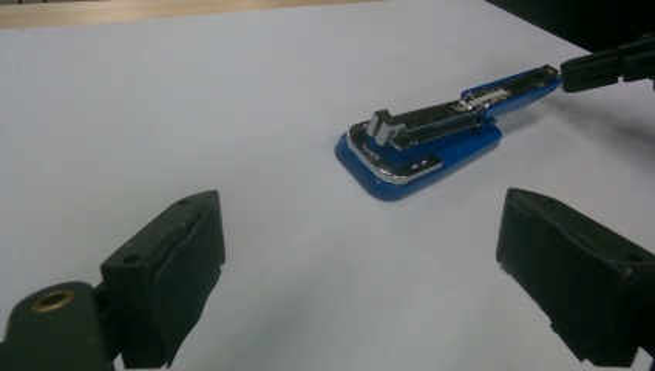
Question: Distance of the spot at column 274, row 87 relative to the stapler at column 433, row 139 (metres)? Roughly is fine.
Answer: Roughly 0.13 metres.

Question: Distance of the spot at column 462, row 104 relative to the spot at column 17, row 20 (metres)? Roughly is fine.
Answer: Roughly 0.38 metres.

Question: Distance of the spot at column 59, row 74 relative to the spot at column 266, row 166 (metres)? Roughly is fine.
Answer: Roughly 0.16 metres.

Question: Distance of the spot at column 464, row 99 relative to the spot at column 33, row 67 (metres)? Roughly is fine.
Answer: Roughly 0.30 metres.

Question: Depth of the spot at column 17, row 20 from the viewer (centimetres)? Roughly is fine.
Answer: Roughly 29 centimetres.

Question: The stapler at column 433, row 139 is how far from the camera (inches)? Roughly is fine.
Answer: Roughly 8 inches.

